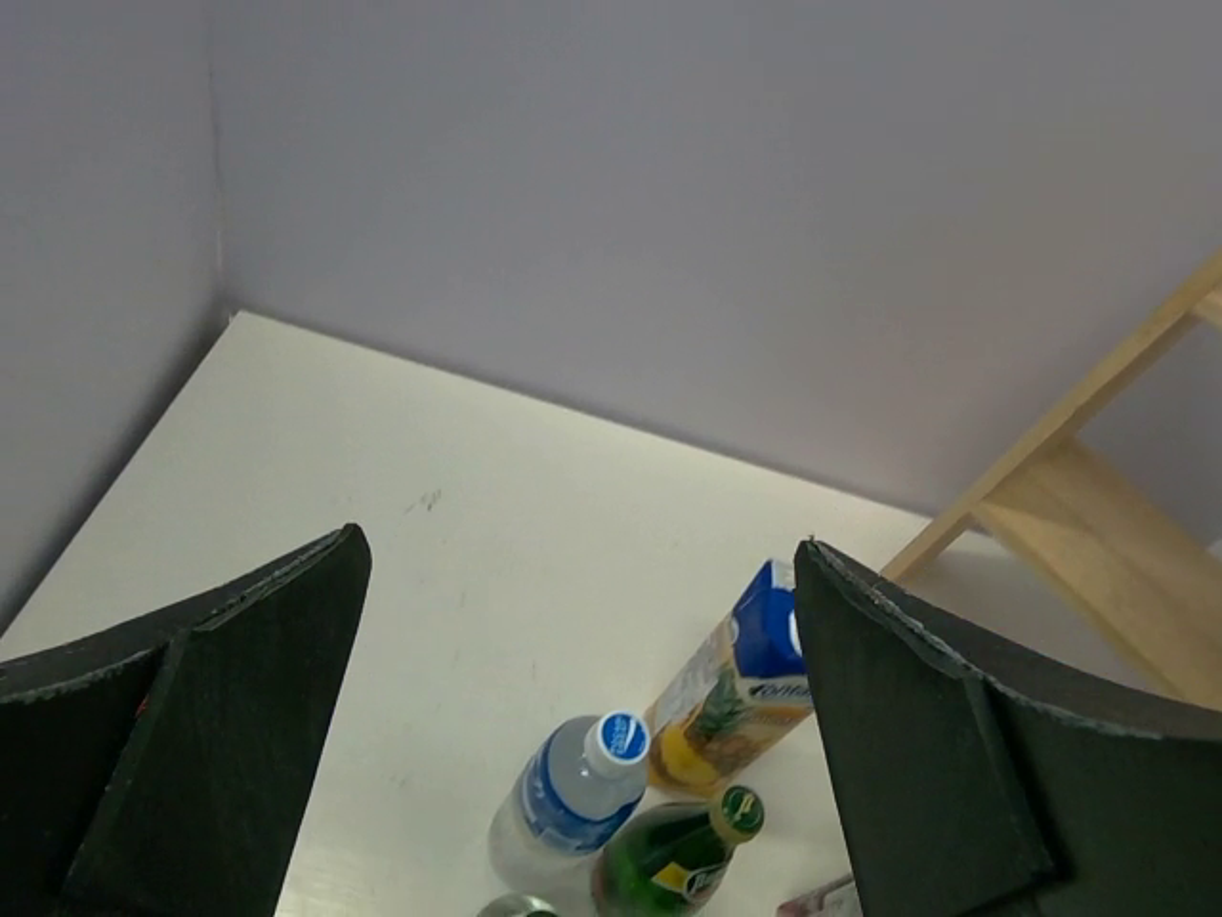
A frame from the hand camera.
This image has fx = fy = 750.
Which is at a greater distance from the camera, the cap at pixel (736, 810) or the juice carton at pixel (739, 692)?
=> It would be the juice carton.
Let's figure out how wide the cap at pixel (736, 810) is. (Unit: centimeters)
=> Around 2.9 centimeters, I'd say.
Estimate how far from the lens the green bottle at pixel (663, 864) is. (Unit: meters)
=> Looks like 0.442 meters.
